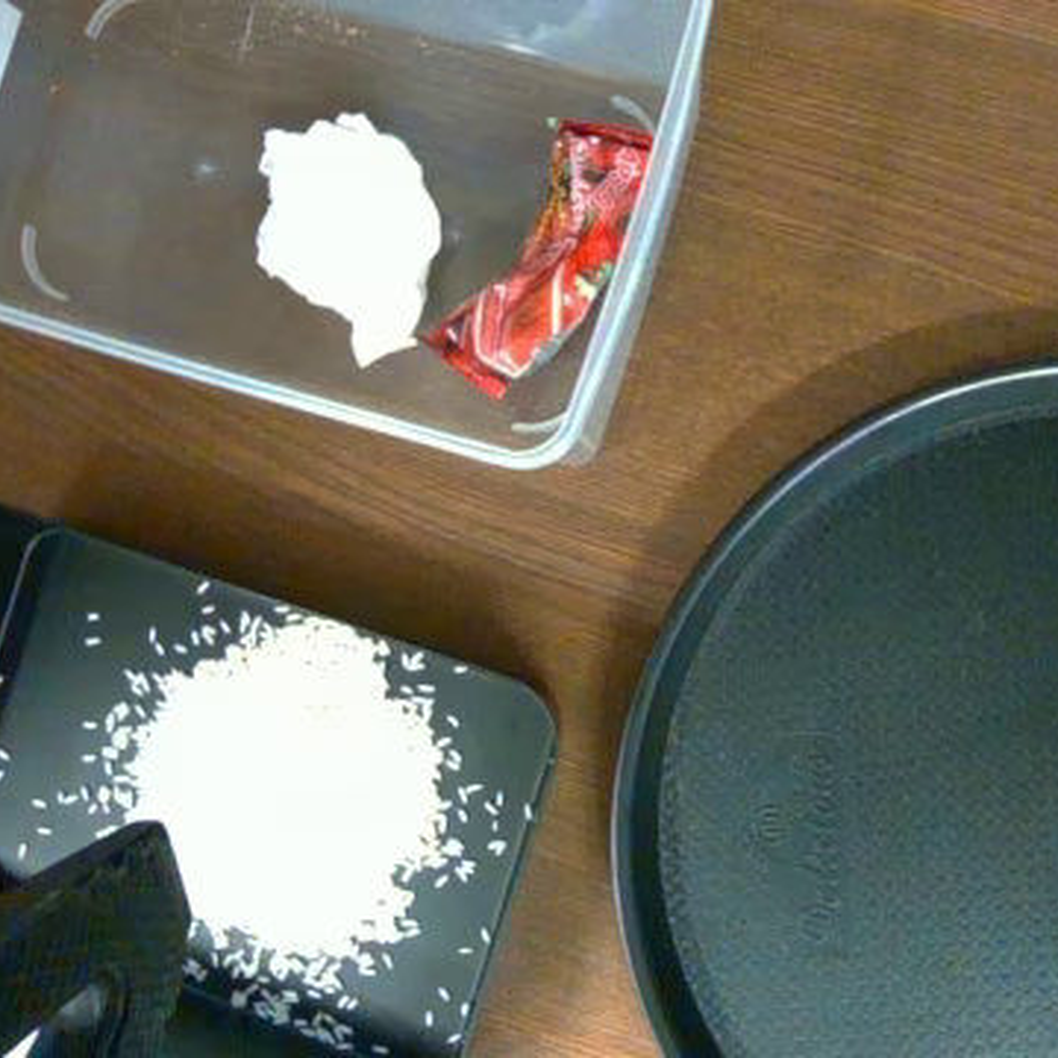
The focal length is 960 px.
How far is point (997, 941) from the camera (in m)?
0.36
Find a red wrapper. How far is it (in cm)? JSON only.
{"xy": [512, 324], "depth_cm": 37.5}
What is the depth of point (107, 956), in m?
0.08
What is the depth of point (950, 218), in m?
0.39
